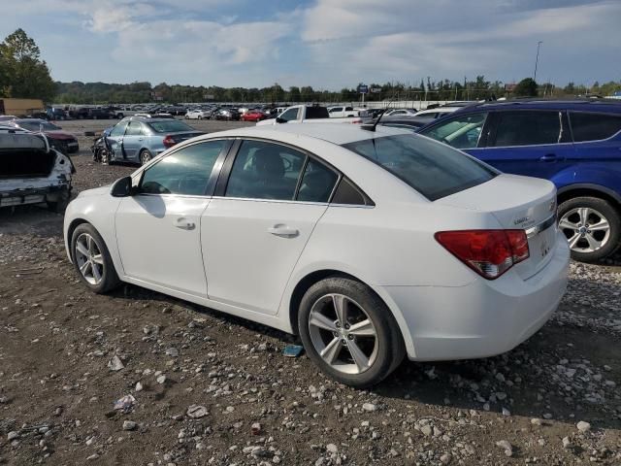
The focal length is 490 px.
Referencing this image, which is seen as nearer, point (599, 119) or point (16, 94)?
point (599, 119)

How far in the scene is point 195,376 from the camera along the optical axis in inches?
136

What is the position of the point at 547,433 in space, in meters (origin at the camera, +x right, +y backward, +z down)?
(1.32, -2.73, 1.11)

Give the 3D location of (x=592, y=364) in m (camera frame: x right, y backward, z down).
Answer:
(1.95, -3.41, 0.91)

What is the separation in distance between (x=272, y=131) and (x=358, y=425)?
2.14 m

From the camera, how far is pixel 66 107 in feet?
238

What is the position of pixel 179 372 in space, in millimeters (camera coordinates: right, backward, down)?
(-939, -3518, 995)

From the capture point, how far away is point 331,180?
3.21m

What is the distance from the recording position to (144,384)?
3.37 meters

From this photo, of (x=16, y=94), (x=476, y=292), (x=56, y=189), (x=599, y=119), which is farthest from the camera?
(x=16, y=94)

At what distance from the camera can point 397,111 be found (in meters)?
31.4

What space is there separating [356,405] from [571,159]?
4.11m

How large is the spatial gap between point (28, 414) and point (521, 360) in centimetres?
327

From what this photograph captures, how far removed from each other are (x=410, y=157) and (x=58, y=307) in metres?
3.56

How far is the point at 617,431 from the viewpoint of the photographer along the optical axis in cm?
272

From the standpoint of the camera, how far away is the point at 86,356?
12.3 feet

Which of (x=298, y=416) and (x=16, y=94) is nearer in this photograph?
(x=298, y=416)

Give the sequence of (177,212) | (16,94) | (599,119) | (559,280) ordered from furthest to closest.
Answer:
(16,94) > (599,119) > (177,212) > (559,280)

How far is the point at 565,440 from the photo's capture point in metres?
2.67

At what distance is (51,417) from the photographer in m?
3.03

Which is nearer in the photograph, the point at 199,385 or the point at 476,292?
the point at 476,292

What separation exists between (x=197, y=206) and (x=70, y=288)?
2.27 metres

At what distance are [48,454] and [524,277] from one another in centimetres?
285
